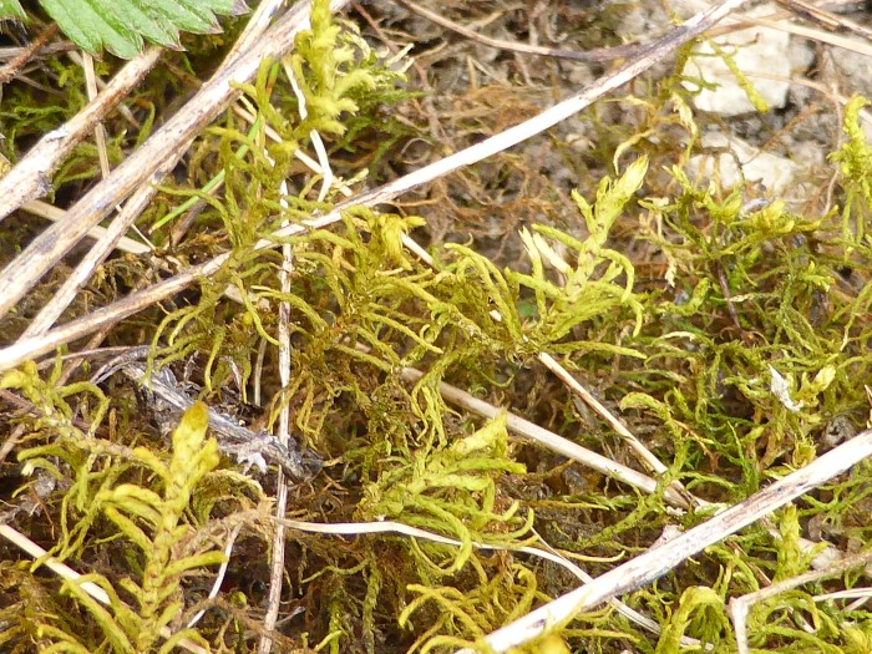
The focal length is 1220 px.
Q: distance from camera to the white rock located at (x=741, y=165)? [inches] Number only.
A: 4.7
